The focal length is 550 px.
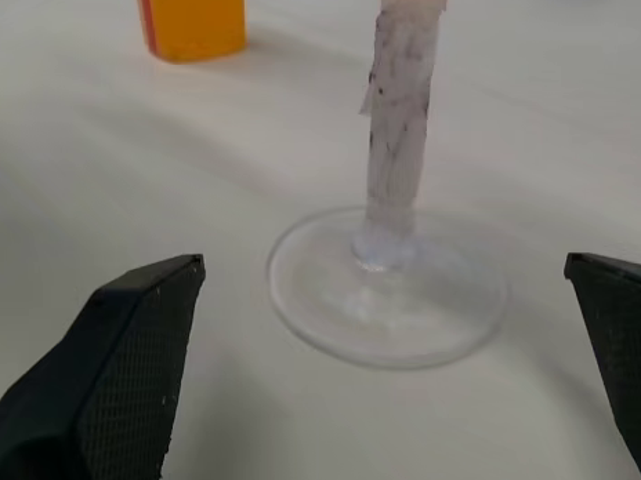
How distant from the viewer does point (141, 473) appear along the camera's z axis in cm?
7.3

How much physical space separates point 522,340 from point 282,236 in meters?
0.08

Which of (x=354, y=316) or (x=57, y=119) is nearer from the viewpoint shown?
(x=354, y=316)

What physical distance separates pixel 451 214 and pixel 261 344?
0.08m

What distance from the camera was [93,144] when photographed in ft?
0.74

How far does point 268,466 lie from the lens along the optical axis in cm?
10.5

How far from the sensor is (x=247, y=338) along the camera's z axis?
0.14 metres

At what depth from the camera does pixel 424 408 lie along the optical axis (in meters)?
0.12

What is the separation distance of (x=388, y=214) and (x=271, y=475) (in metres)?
0.07

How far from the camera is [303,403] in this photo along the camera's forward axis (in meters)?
0.12

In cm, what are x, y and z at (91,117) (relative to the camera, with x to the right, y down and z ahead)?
(-10.4, -5.6, 24.8)

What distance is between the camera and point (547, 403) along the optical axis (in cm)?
12.0

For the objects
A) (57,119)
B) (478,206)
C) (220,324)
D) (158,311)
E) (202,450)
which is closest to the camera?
(158,311)

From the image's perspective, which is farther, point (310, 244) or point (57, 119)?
point (57, 119)

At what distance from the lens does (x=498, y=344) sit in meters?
0.14

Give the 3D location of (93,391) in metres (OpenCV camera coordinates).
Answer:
(-0.025, 0.017, 0.061)

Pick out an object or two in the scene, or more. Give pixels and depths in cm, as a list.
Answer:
- orange drink (185, 2): 31.0 cm

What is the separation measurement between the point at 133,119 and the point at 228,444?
7.12 inches
